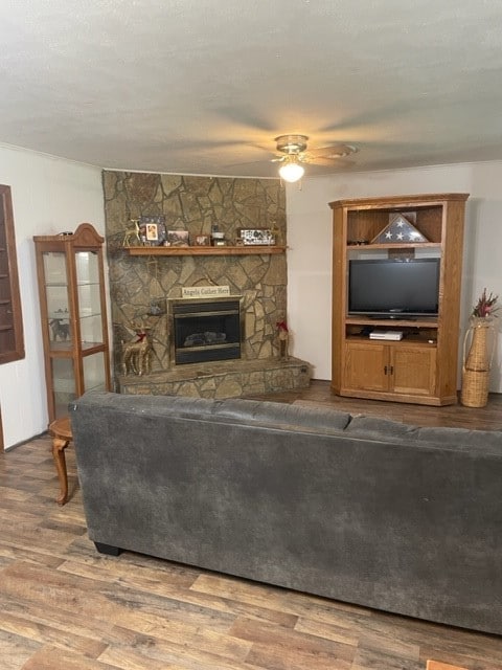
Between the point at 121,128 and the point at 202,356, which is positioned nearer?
the point at 121,128

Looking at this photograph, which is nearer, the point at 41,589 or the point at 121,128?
the point at 41,589

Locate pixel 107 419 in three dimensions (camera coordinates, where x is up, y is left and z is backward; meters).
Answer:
(-0.41, 0.69, -2.37)

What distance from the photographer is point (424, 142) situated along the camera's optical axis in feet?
13.4

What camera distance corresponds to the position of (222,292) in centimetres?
576

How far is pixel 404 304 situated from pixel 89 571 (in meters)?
3.88

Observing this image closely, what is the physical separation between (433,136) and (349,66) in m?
1.80

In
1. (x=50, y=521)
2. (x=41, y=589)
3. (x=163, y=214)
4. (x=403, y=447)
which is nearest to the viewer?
(x=403, y=447)

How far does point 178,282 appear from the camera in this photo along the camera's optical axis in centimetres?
555

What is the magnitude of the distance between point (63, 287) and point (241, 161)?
2.03 m

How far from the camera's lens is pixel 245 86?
2.64m

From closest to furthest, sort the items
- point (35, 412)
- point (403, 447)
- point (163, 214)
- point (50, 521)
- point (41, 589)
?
point (403, 447) < point (41, 589) < point (50, 521) < point (35, 412) < point (163, 214)

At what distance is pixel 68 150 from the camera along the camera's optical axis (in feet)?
13.7

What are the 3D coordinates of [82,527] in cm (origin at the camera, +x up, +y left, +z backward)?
(-113, 100, -290)

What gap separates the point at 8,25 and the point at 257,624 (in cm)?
265

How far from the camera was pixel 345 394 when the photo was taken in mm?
5363

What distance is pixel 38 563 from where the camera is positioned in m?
2.54

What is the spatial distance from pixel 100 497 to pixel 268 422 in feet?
3.39

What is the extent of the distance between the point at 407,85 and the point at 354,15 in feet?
2.96

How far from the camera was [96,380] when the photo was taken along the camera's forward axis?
15.3 ft

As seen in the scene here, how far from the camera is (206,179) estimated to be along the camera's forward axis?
18.0 ft

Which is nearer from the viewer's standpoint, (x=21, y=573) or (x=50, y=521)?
(x=21, y=573)

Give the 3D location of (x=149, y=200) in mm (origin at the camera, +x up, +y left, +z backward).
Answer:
(1447, 1098, -5285)
